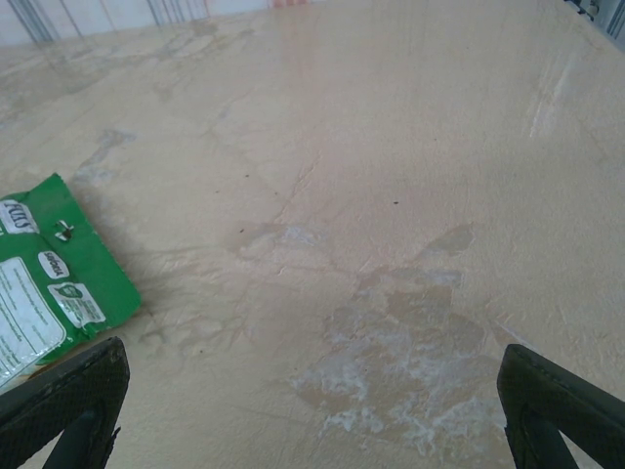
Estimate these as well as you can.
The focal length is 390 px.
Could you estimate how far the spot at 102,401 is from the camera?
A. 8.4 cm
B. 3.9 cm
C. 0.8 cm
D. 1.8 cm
A
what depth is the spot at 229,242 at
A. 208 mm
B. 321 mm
A
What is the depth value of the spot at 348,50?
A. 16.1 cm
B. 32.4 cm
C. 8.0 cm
B
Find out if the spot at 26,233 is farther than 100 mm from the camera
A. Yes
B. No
A
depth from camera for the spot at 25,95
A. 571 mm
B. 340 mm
B
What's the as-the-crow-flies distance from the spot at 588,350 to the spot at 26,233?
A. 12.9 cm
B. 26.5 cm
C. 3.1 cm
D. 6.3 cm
B
